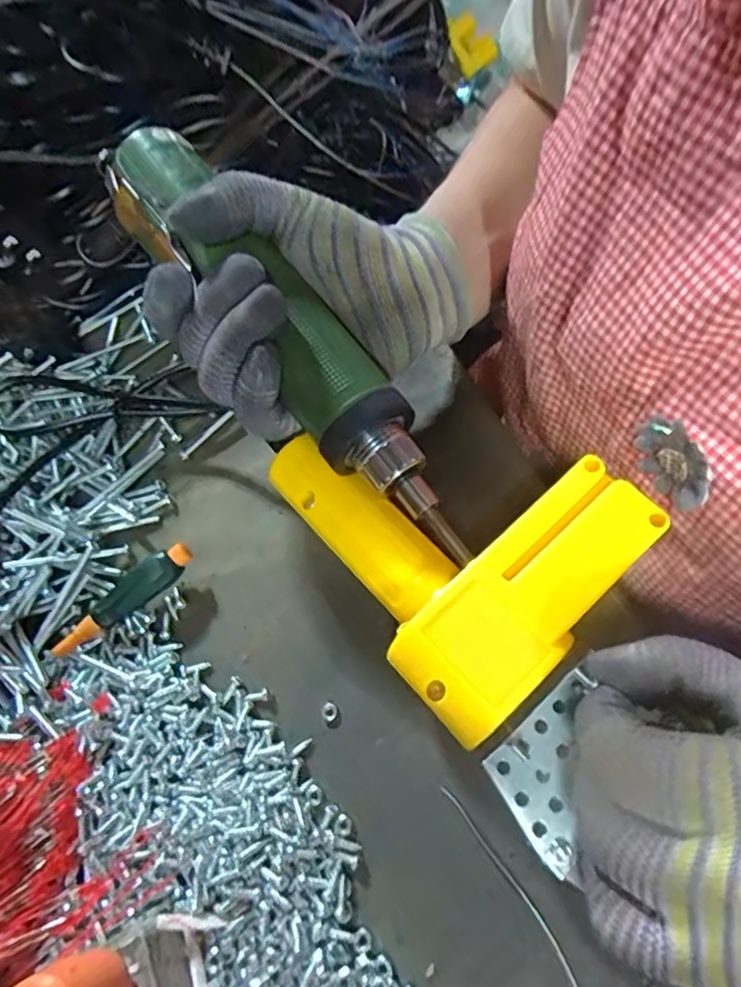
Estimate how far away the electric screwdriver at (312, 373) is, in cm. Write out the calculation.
Edges: (119, 145), (473, 557)
Actual size across the view ≈ 22.9 cm
Size in the image = sqrt((473 - 119)^2 + (557 - 145)^2) = 543 px
Focal length ≈ 560 px
Depth = focal length * actual size / size in the image = 560 * 22.9 / 543 = 23.6 cm
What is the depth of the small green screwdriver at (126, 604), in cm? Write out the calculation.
Edges: (49, 653), (192, 554)
Actual size across the view ≈ 8.4 cm
Size in the image = sqrt((192 - 49)^2 + (653 - 554)^2) = 174 px
Depth = focal length * actual size / size in the image = 560 * 8.4 / 174 = 27.0 cm
